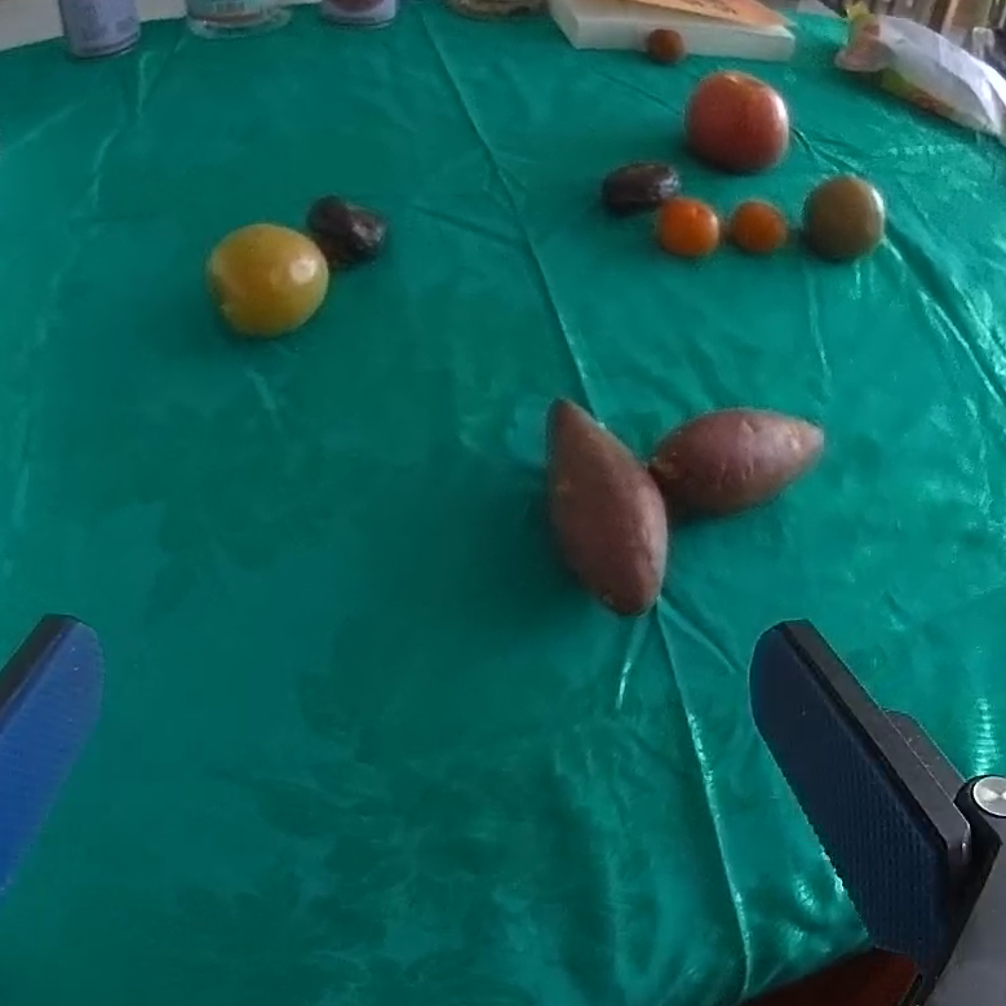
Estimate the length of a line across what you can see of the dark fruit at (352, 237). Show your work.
Actual size ≈ 3.9 cm
Opposite edges: (307, 217), (381, 250)
Apparent size = √((381 - 307)² + (250 - 217)²) = 81 px
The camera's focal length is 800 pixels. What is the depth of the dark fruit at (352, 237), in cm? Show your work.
Distance from the camera = focal length · actual size / apparent size = 800 · 3.9 / 81 = 38.5 cm
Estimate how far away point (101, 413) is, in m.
0.316
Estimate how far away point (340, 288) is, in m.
0.373
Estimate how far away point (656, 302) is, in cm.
37.3
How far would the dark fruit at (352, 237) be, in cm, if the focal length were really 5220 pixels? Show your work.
Distance from the camera = focal length · actual size / apparent size = 5220 · 3.9 / 81 = 251.3 cm
